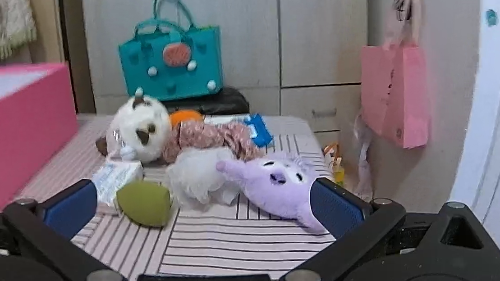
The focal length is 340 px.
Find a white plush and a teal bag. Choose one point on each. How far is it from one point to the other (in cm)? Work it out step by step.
White plush: at (142, 131), depth ≈ 37.3 cm
Teal bag: at (169, 61), depth ≈ 100.2 cm
Offset across the image ≈ 16.7 cm
Depth offset = 100.2 − 37.3 = 62.9 cm
Distance = √(offset across the image² + depth offset²) = √(16.7² + 62.9²) = 65.1 cm
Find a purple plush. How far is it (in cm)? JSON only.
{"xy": [275, 185], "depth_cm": 28.5}
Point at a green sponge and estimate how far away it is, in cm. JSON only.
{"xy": [144, 203], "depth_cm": 28.3}
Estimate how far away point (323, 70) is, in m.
1.21
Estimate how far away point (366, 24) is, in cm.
114.8
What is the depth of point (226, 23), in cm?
116.7
